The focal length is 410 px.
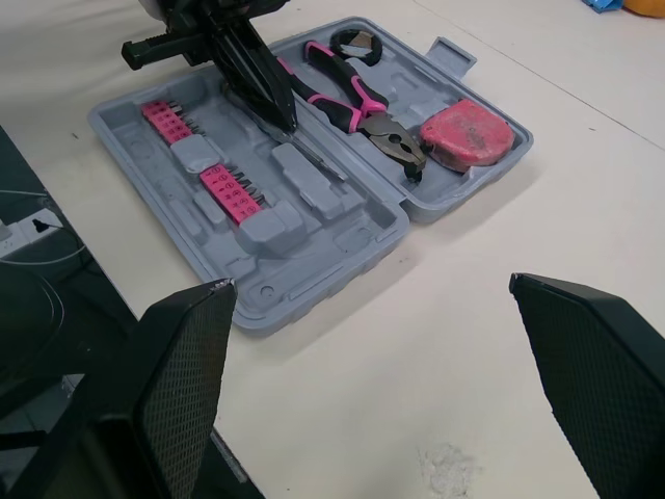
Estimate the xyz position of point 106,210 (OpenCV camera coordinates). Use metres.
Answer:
(-0.144, -0.025, 0.254)

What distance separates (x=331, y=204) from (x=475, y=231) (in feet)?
0.318

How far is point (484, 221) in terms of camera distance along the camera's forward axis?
275mm

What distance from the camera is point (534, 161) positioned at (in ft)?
1.034

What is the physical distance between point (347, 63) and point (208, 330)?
30.0cm

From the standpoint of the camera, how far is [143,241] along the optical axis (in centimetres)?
24.4

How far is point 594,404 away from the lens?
7.1 centimetres

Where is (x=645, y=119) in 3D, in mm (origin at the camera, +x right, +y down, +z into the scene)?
(279, -118, 367)

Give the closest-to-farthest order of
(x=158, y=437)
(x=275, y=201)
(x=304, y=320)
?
(x=158, y=437) < (x=304, y=320) < (x=275, y=201)

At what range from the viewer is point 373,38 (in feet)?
1.177

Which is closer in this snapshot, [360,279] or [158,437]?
[158,437]

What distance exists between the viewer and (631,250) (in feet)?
0.900

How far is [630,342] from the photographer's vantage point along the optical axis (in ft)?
0.207

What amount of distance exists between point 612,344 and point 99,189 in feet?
0.934

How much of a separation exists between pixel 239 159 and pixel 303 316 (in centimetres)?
11.8

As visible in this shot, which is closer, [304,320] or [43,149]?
[304,320]

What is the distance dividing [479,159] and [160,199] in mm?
207

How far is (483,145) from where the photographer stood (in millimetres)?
283

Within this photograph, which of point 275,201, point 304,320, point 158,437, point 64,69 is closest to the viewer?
point 158,437

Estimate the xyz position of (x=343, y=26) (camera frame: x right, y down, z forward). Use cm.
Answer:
(0.6, -20.0, 36.4)

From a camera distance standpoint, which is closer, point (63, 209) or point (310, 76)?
point (63, 209)

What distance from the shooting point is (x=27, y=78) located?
0.316 m

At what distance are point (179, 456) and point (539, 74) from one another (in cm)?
44.3
